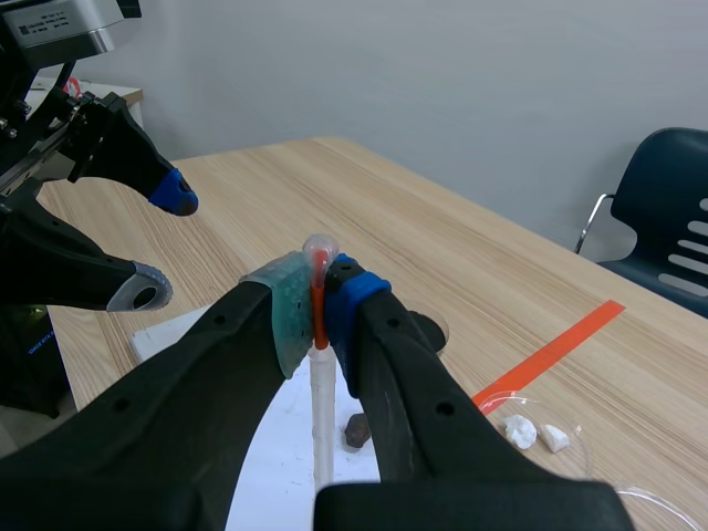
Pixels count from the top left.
| pixel x=240, y=335 camera range | 8.6cm |
| pixel x=398, y=90 camera range | 108.5cm |
| pixel x=558, y=124 camera range | 104.0cm |
| pixel x=538, y=162 camera range | 110.2cm |
